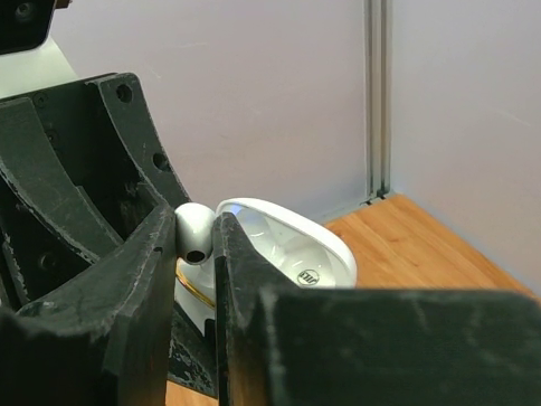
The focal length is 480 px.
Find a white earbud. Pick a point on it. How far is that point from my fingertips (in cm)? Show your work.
Where the fingertips would meet: at (195, 218), depth ≈ 14.9 cm
White earbud: at (193, 214), depth ≈ 14.2 cm
Ahead = object depth − fingertip depth = 14.2 − 14.9 = -0.7 cm
Right of the fingertips ≈ 0.0 cm
Down from the fingertips ≈ -0.2 cm
Total distance = √(ahead² + right² + down²) = √((-0.7)² + 0.0² + (-0.2)²) = 0.7 cm
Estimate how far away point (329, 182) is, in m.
0.89
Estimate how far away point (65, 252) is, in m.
0.18
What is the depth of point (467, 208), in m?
0.72
